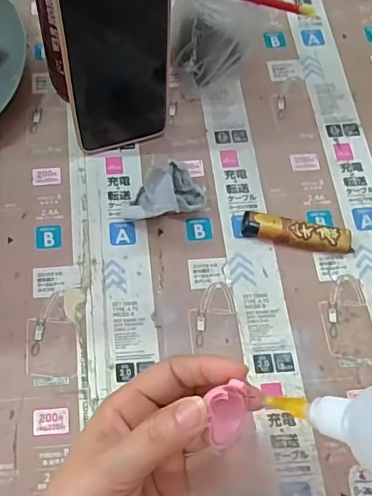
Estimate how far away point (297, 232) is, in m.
0.368
